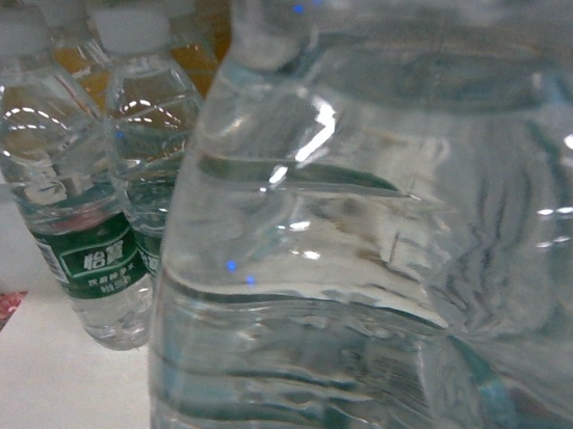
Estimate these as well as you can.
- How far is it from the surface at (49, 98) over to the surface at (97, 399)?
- About 0.199 m
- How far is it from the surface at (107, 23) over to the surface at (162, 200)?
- About 0.087 m
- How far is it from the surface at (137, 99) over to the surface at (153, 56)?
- About 0.022 m
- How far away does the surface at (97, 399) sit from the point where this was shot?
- About 0.279 m
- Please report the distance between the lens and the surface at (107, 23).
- About 0.185 m
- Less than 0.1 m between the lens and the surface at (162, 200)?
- No
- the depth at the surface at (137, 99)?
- About 0.206 m
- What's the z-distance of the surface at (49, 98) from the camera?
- About 0.216 m
